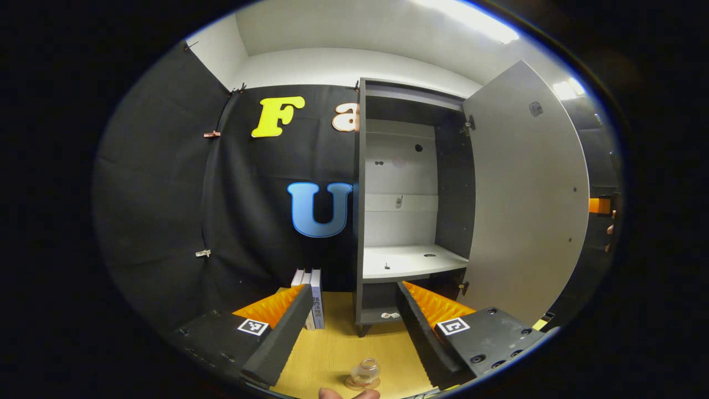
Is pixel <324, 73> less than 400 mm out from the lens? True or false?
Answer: false
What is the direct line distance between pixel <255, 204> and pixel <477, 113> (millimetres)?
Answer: 1044 mm
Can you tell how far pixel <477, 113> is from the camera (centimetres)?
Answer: 39.1 cm
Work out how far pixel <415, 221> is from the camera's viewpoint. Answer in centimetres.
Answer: 73.7 cm
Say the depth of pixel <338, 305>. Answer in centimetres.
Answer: 70.8 cm
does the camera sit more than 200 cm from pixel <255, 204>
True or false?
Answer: false
